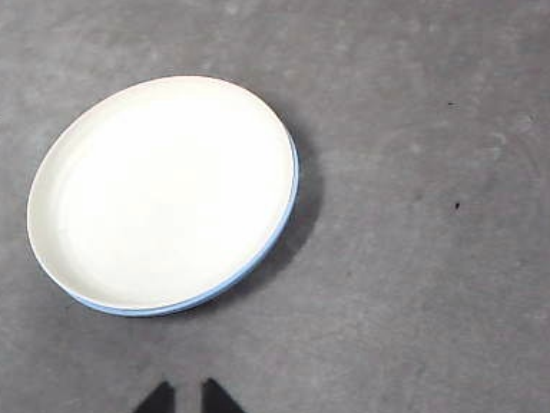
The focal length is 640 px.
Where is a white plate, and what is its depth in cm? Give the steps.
Location: (161, 187)
Edges: (53, 280), (272, 110)
Size in pixels = sqrt((272 - 53)^2 + (280 - 110)^2) = 277 px
Real size ≈ 19.9 cm
Distance = focal length * real size / size in pixels = 640 * 19.9 / 277 = 46.0 cm
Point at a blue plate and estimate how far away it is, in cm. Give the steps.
Location: (277, 225)
Edges: (51, 279), (274, 112)
Size in pixels = sqrt((274 - 51)^2 + (279 - 112)^2) = 279 px
Real size ≈ 19.9 cm
Distance = focal length * real size / size in pixels = 640 * 19.9 / 279 = 45.6 cm
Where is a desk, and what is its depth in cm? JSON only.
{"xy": [460, 121], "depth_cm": 44.6}
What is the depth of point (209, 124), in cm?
50.7
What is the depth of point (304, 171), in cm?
46.9
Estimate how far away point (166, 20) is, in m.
0.625
